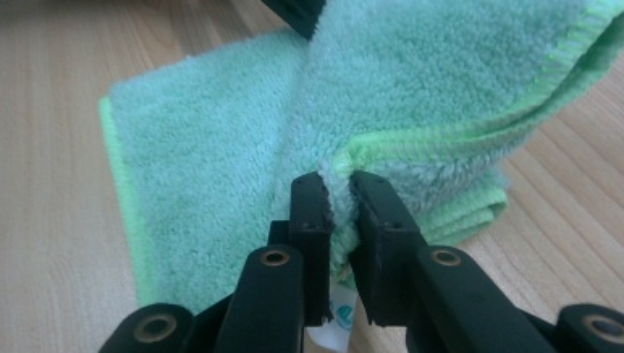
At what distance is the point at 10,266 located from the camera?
138 mm

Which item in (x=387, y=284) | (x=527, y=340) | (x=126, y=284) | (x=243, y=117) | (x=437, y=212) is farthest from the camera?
(x=243, y=117)

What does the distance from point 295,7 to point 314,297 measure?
128 mm

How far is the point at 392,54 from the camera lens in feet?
0.330

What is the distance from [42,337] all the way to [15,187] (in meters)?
0.074

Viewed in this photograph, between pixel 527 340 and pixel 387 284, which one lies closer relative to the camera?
pixel 527 340

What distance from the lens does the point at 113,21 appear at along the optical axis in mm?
210

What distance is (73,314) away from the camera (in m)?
0.126

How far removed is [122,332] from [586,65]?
0.114 metres

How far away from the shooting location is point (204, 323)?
0.058 metres

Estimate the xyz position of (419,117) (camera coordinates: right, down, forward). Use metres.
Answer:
(0.029, -0.016, 0.096)

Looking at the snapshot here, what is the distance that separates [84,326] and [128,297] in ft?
0.064

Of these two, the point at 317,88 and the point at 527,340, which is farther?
the point at 317,88

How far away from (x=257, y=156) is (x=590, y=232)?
12.0cm

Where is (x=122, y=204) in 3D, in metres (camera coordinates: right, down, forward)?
(-0.076, 0.011, 0.139)

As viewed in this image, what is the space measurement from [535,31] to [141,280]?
0.133 m

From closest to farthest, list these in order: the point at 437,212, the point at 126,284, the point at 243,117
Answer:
the point at 437,212 < the point at 126,284 < the point at 243,117

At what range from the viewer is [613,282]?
114mm

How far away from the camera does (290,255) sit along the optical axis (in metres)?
0.067

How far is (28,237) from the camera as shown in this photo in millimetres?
143

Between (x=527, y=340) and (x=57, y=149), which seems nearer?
(x=527, y=340)

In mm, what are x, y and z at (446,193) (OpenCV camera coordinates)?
(37, 5, 96)

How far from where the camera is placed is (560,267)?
117 millimetres
